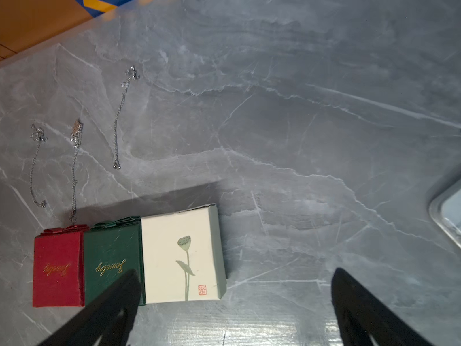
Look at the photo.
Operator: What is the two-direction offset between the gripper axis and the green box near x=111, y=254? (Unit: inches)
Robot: 5.9 in to the left, 4.1 in down
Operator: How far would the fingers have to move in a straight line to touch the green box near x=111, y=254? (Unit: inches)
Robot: about 8.3 in
